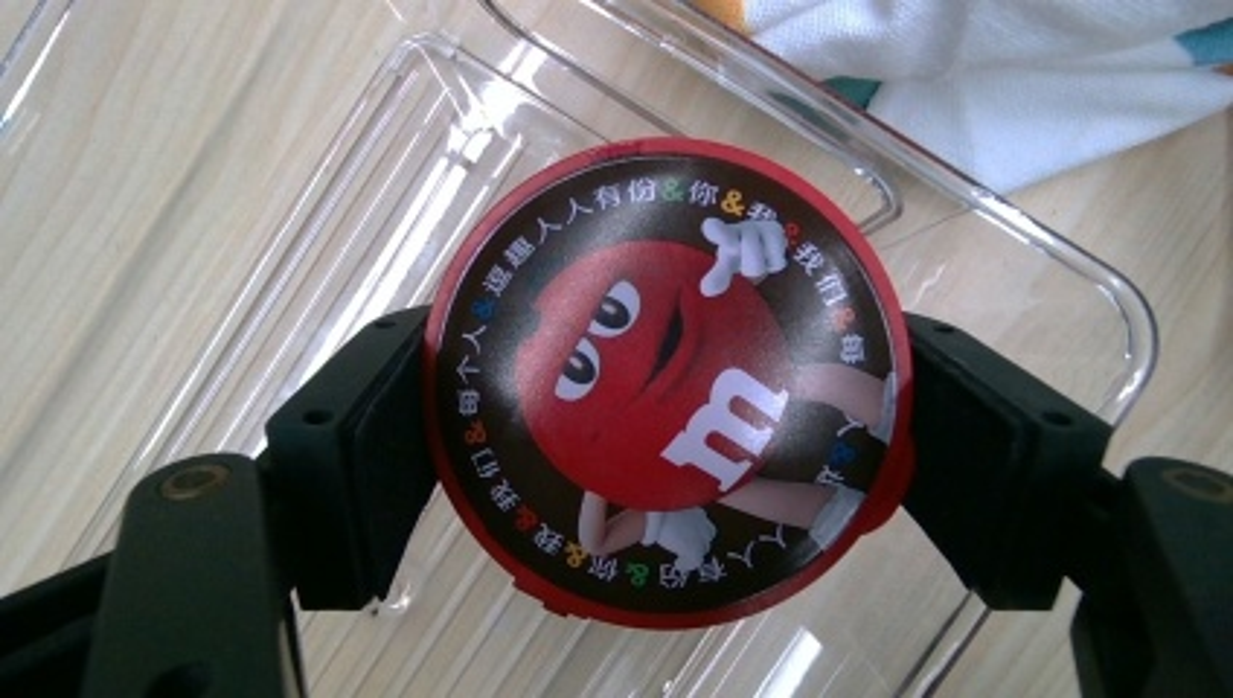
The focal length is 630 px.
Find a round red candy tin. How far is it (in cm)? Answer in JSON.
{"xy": [664, 356], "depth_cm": 7.5}
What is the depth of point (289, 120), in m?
0.169
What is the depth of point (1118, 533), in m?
0.063
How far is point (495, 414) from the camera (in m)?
0.078
